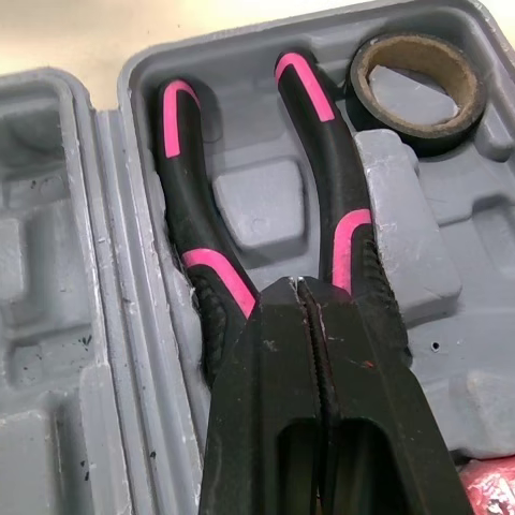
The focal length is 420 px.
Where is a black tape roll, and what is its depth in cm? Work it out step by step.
Position in the image: (425, 54)
Opposite edges: (351, 63), (478, 117)
Apparent size = √((478 − 351)² + (117 − 63)²) = 138 px
Real size ≈ 4.3 cm
Distance = focal length × real size ÷ apparent size = 420 × 4.3 ÷ 138 = 13.1 cm
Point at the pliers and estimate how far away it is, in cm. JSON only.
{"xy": [322, 421], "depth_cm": 5.8}
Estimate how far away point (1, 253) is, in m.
0.120
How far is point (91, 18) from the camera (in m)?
0.157
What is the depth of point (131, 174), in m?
0.118
